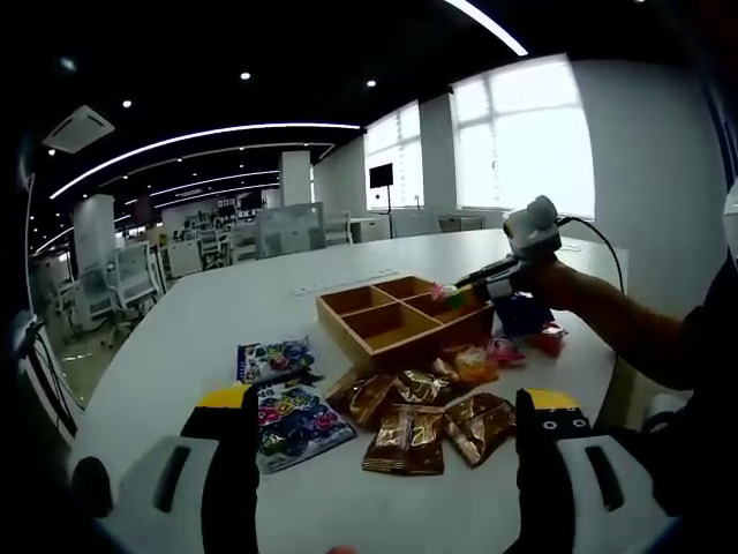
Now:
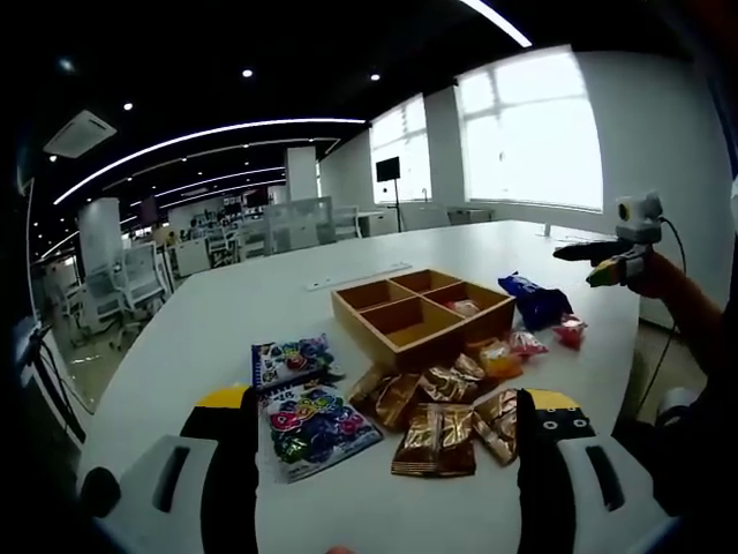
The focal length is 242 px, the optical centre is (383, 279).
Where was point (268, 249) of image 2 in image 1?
[259, 253]
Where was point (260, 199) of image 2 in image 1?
[253, 202]
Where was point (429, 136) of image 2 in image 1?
[423, 143]
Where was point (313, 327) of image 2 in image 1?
[297, 330]
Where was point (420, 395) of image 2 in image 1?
[393, 396]
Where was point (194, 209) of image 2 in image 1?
[188, 210]
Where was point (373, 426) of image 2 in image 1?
[346, 424]
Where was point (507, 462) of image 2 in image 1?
[476, 463]
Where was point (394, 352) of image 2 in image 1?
[370, 355]
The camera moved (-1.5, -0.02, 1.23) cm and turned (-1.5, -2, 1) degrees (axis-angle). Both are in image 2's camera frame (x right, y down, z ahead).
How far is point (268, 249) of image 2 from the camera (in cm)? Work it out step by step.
In image 1: (259, 253)
Lens distortion: too large to triangulate
Depth ≈ 129.3 cm
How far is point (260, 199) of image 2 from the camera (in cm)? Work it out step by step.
In image 1: (253, 202)
Lens distortion: too large to triangulate
Depth ≈ 533.1 cm
